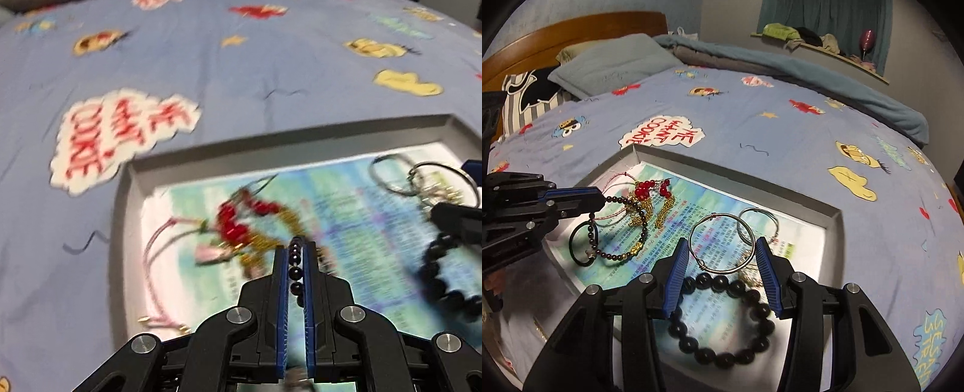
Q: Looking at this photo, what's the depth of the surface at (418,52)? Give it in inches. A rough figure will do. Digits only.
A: 18
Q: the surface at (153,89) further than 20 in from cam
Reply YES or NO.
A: NO
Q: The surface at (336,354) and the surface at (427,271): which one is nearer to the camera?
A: surface at (336,354)
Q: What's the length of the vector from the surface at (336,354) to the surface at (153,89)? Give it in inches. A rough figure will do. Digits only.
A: 13
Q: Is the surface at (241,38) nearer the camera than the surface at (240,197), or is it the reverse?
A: surface at (240,197)
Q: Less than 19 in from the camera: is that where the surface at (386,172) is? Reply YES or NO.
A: YES
